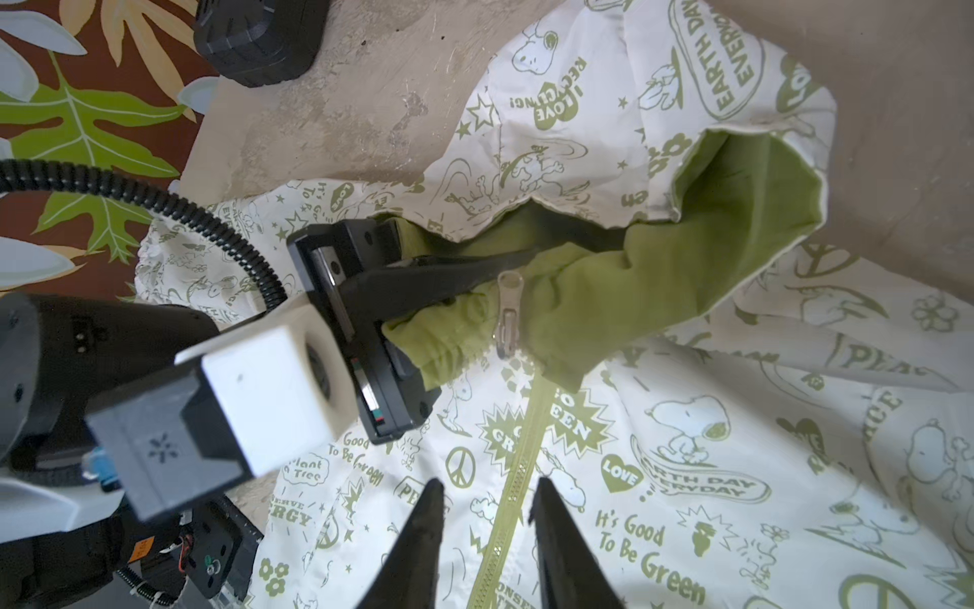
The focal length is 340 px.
Input: A robot must reject the incorrect claim about distance to the camera. Which does it reject: the zipper at (518,475) is nearer or the collar at (607,295) is nearer?
Output: the zipper is nearer
Input: When painting this scene from back to front, would the zipper at (518,475) be painted after the collar at (607,295)?
Output: no
